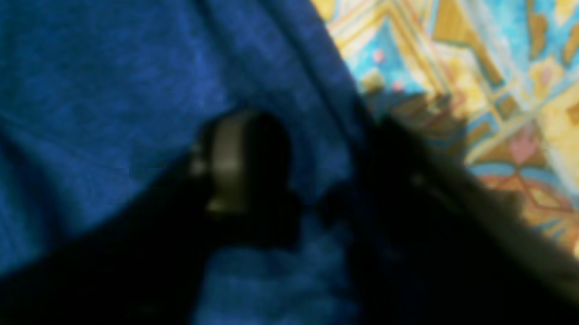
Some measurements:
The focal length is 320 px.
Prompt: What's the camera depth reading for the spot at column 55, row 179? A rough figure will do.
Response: 0.11 metres

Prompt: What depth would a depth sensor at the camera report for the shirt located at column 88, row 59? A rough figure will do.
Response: 0.10 metres

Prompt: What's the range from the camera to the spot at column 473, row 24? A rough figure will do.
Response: 0.10 metres

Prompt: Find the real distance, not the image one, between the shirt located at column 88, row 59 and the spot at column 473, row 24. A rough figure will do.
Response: 0.13 metres

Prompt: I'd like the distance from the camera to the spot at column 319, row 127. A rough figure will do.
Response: 0.10 metres

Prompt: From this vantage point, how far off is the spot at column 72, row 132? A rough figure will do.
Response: 0.11 metres

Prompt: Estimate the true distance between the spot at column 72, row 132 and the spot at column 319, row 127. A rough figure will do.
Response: 0.08 metres

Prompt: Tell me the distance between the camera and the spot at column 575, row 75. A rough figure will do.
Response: 0.11 metres

